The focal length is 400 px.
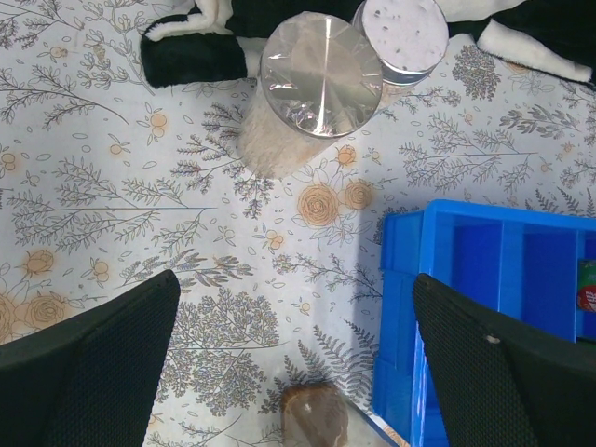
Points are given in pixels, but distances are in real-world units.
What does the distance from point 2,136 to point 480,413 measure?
0.37 meters

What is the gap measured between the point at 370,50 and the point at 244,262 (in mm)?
202

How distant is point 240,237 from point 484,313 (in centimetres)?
26.8

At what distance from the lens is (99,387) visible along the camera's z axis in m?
0.09

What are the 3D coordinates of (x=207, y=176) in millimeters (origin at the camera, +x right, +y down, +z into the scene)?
(-78, -41, 347)

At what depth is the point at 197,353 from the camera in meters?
0.34

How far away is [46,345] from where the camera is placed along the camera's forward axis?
80mm

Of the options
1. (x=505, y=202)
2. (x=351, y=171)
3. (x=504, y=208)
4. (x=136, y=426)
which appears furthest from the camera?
(x=505, y=202)

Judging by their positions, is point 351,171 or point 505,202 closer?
point 351,171

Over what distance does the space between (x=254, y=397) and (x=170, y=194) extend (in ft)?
0.62

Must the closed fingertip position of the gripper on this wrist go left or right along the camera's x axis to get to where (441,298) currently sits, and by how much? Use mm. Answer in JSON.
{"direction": "right", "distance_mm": 44}

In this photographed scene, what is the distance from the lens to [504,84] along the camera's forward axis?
1.411 feet

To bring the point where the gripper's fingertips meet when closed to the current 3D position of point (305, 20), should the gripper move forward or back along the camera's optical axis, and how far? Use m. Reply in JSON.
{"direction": "forward", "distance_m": 0.064}

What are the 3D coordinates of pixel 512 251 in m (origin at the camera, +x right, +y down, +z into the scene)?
(0.224, 0.030, 0.413)

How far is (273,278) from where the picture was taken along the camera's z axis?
35.6 cm

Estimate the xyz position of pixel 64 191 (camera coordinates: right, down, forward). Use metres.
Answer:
(-0.186, -0.026, 0.320)

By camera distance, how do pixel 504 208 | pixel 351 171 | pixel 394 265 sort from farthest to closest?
pixel 351 171 → pixel 394 265 → pixel 504 208

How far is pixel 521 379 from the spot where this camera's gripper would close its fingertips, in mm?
86

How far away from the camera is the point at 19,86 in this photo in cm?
31.6

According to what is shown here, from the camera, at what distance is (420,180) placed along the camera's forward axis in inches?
15.66

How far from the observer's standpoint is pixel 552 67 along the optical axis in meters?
0.43

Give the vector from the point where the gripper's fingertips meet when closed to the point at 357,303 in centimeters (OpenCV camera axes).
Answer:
(5.6, 5.4, 22.4)

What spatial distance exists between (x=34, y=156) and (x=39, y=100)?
46 mm

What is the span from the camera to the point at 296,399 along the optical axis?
0.33 metres

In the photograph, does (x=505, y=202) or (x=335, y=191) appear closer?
(x=335, y=191)

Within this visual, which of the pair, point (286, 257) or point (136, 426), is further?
point (286, 257)

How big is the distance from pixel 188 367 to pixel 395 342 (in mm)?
175
